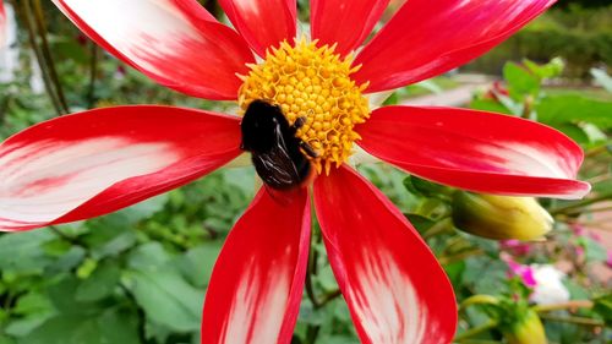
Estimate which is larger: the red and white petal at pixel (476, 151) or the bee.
bigger is the red and white petal
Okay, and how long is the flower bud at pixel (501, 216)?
Maybe 2.1 cm.
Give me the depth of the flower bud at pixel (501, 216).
It's roughly 20.4 cm from the lens.
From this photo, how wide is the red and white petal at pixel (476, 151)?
Close to 1.5 cm.
